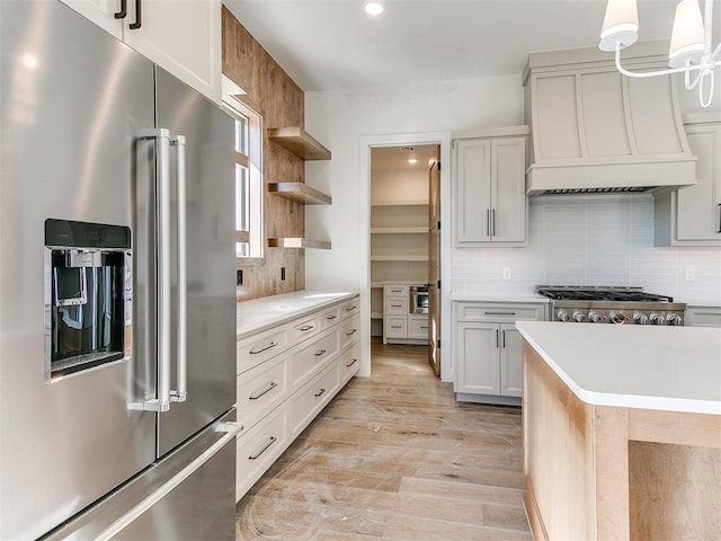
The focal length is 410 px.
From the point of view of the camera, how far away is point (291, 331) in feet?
7.93

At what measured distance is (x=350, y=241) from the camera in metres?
4.21

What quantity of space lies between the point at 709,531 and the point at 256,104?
339 centimetres

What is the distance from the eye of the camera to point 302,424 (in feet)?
8.64

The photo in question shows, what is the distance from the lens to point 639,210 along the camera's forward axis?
3553 millimetres

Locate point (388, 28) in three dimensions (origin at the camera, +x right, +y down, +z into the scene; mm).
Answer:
(203, -1780, 3020)

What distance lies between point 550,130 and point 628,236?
1.17 metres

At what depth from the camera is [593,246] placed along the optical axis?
11.9 feet

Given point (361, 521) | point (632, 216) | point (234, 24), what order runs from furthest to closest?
point (632, 216) → point (234, 24) → point (361, 521)

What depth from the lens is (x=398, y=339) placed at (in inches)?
231

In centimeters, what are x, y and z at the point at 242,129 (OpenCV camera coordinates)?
(-91, -109, 316)

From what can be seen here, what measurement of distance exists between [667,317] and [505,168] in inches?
64.9

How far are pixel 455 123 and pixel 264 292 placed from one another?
2406 millimetres

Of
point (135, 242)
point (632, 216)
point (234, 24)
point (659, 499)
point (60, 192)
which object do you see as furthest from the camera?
point (632, 216)

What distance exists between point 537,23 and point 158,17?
278 cm

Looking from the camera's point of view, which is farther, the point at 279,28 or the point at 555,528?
the point at 279,28

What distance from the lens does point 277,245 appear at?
3.38m

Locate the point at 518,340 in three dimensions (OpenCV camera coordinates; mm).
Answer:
(1278, 568, 3309)

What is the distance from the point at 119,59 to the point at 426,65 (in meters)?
3.22

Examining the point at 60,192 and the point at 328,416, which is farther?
the point at 328,416

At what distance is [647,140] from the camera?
318cm

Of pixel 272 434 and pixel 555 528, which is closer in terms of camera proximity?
pixel 555 528

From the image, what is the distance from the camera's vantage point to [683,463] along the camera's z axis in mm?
1238
